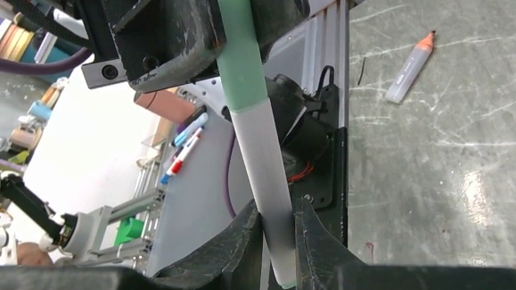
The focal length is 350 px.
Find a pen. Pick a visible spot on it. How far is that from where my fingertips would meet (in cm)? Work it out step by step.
Where the fingertips would meet: pixel (279, 204), depth ≈ 14.9 cm
Pen: pixel (422, 50), depth ≈ 43.6 cm
Forward = object depth - fingertip depth = 43.6 - 14.9 = 28.7 cm
Right of the fingertips ≈ 16.9 cm
Down from the fingertips ≈ -15.6 cm
Straight-line distance = √(forward² + right² + down²) = √(28.7² + 16.9² + (-15.6)²) = 36.8 cm
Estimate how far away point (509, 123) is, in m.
0.339
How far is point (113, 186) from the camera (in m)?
2.240
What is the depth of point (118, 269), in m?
0.035
